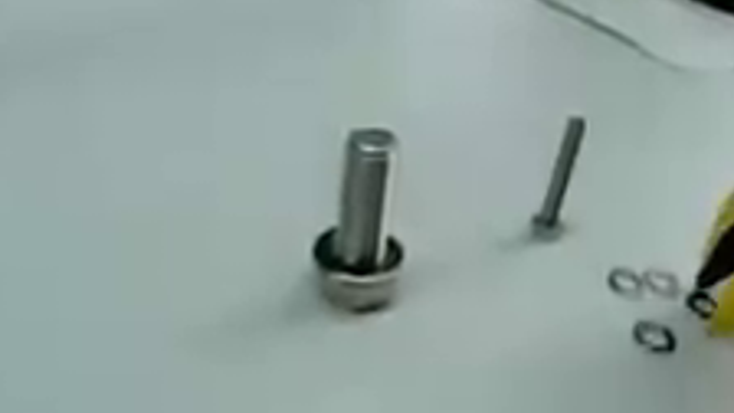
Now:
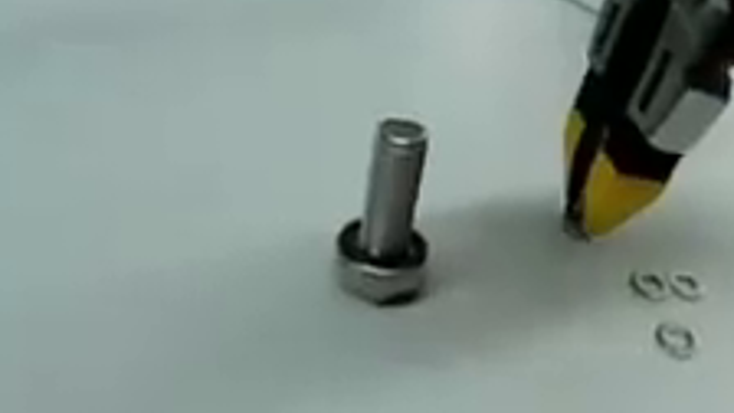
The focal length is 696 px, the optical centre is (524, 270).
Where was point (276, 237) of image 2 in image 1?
[256, 249]
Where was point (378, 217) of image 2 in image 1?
[352, 225]
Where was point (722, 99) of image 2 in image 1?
moved
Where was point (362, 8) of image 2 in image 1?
[338, 16]
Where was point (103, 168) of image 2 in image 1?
[83, 184]
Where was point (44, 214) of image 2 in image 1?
[26, 231]
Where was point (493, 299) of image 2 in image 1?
[471, 303]
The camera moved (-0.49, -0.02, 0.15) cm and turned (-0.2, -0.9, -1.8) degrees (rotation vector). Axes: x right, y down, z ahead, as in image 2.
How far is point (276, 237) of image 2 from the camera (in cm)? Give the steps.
Match in image 1: (256, 249)
Lens distortion: too large to triangulate
Estimated depth ~ 27.9 cm
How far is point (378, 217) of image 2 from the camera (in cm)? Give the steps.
Match in image 1: (352, 225)
Lens distortion: small
With the camera's turn undone = (352, 225) rotated by (0.2, 0.9, 1.8) degrees = (365, 218)
Disparity in x = 365 - 378 = -13 px
Pixels from centre = 365 - 524 = -159 px
Depth = (focal length * move right - pixels from centre * move ahead) / disparity = (696 * (-0.49) - (-159) * 0.15) / (-13) = (-341.04 - (-23.85)) / (-13) = -317.19 / (-13) = 24.4 cm
